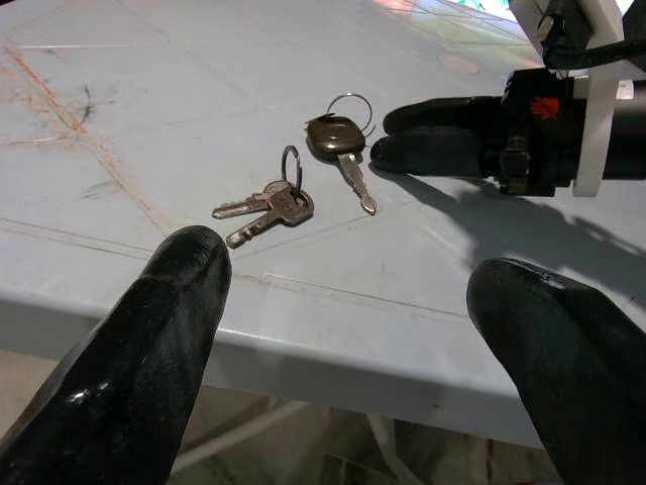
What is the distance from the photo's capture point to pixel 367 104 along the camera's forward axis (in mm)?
306

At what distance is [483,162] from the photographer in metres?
0.211

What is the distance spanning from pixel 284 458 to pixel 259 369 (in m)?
0.761

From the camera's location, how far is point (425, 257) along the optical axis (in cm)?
19.8

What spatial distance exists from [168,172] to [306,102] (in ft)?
0.410

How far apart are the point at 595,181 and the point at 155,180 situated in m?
0.208

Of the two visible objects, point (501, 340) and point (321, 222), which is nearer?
point (501, 340)

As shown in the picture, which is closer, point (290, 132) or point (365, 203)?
point (365, 203)

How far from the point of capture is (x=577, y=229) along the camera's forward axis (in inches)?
9.55

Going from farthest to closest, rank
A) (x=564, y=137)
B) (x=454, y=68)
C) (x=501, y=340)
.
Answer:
(x=454, y=68)
(x=564, y=137)
(x=501, y=340)

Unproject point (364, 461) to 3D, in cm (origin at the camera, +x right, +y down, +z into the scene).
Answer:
(8.2, 44.7, 83.1)

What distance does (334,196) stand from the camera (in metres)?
0.217

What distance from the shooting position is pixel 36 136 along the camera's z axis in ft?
0.659

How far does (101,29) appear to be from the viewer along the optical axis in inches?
11.88

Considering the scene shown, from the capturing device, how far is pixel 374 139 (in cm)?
26.9

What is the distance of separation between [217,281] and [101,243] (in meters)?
0.096

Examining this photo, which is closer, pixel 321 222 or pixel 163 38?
pixel 321 222

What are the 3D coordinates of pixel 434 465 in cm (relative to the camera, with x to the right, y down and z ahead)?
(22.9, 46.6, 85.0)

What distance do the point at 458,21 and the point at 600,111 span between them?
474 millimetres

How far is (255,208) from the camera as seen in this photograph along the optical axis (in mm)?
195

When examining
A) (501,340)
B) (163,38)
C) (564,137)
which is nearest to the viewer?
(501,340)

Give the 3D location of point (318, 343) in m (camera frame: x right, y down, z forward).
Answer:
(-0.002, 0.037, 0.151)

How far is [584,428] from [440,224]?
0.158m
